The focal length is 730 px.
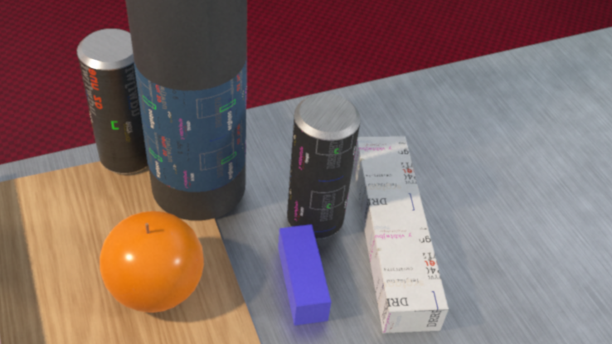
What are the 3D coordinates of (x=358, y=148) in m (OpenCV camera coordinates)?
(0.050, -0.022, 0.696)

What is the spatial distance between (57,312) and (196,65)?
9.13 inches

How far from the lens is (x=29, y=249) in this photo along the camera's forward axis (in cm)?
63.0

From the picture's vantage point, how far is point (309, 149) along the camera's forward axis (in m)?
0.58

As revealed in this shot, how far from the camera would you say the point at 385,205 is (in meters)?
0.65

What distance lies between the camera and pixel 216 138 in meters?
0.59

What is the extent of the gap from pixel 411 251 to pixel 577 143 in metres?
0.27

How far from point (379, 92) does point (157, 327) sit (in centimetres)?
36.4

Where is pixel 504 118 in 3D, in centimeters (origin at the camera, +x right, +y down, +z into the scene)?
(21.5, -5.8, 79.0)

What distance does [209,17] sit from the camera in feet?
1.66

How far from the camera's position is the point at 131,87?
622 mm

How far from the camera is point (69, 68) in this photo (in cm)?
196.6

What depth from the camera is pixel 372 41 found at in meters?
2.14

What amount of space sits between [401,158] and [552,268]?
169 millimetres

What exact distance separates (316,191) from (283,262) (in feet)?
0.23

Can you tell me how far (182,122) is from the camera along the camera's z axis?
57.3 cm

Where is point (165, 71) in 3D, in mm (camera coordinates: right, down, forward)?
(-103, -74, 539)

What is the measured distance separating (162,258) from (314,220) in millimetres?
147
